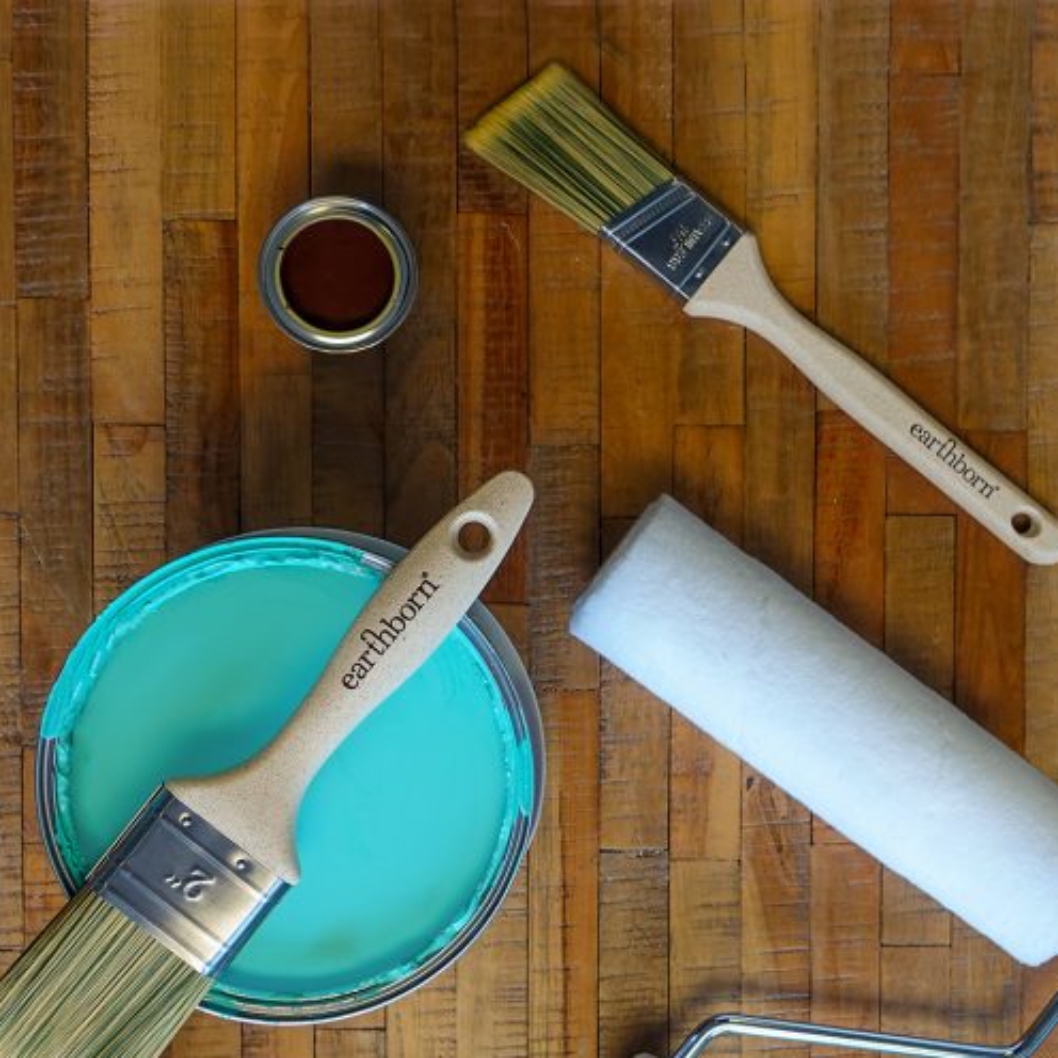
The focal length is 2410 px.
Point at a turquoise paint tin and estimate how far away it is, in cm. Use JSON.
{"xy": [361, 809], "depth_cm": 86.0}
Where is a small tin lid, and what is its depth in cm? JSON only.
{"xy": [338, 274], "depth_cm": 90.6}
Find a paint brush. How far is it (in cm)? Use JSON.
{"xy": [207, 858], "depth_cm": 82.7}
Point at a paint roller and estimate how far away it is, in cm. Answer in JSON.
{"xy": [862, 796], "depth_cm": 88.3}
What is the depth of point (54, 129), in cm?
91.9
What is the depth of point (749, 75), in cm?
91.9
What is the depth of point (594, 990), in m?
0.930
